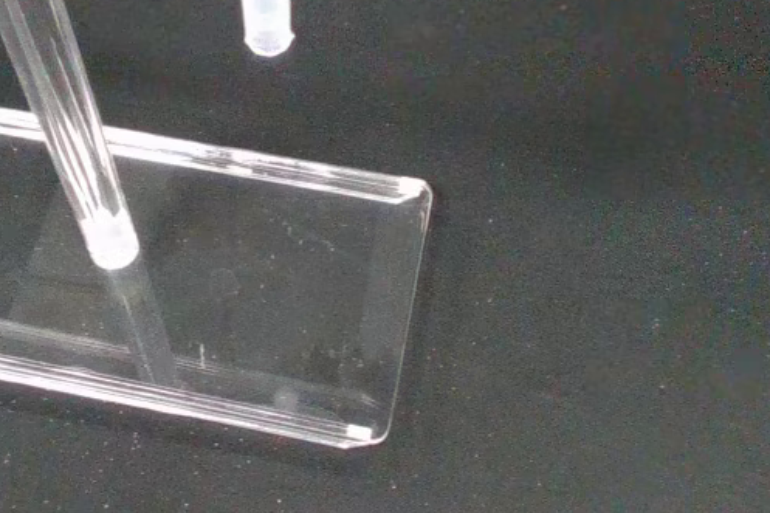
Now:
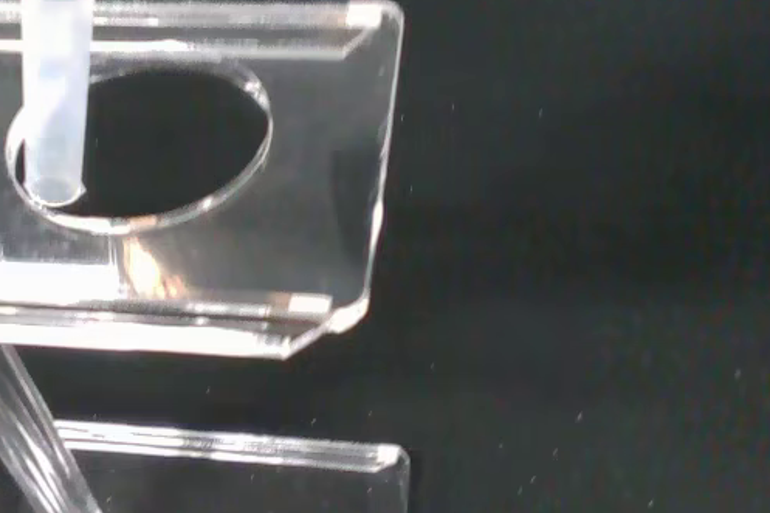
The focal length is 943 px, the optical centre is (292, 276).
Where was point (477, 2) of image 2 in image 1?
out of view
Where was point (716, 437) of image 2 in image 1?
out of view
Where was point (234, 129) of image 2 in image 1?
out of view
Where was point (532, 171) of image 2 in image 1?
out of view
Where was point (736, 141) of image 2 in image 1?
out of view
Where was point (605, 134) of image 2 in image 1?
out of view
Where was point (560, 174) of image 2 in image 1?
out of view
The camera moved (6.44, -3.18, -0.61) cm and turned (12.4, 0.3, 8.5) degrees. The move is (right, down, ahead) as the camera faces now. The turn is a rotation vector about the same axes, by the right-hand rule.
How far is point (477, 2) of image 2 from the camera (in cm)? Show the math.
In image 1: out of view, so can't triangulate
Depth by eye ≈ 50.6 cm
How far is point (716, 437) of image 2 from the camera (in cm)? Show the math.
In image 1: out of view, so can't triangulate
Depth by eye ≈ 32.5 cm
